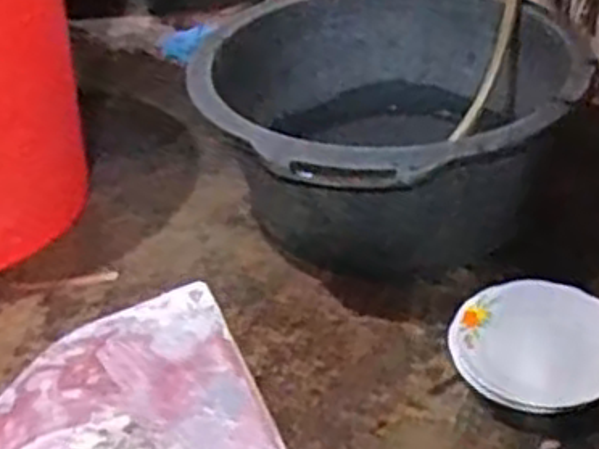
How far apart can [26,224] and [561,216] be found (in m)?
0.755

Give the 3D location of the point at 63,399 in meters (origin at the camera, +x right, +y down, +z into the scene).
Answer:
(-0.075, 0.056, 0.336)

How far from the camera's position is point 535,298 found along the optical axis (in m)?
1.236

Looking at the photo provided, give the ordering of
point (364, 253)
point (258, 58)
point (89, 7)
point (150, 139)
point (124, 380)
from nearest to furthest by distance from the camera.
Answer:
point (124, 380)
point (364, 253)
point (258, 58)
point (150, 139)
point (89, 7)

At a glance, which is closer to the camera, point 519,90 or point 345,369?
point 345,369

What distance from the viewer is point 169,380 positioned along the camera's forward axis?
0.335 meters

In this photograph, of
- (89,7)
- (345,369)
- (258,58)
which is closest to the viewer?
(345,369)

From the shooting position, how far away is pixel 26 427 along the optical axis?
1.084 ft

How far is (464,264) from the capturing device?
133.2 cm

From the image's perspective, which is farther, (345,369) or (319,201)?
(319,201)

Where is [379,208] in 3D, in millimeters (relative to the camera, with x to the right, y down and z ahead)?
(108, -22, 1354)

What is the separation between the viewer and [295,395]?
3.879 ft

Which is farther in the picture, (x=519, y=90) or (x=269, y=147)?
(x=519, y=90)

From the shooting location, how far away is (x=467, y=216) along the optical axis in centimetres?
132.8

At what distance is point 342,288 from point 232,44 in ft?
1.469

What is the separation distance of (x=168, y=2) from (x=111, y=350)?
1.975 metres

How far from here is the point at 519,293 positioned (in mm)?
1250

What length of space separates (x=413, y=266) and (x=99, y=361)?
1028mm

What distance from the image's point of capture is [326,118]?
1667mm

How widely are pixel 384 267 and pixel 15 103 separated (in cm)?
54.3

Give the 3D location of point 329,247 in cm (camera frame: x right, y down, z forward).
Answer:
(4.3, 3.1, 139.5)

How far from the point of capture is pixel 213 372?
1.102ft

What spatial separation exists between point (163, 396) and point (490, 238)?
40.64 inches
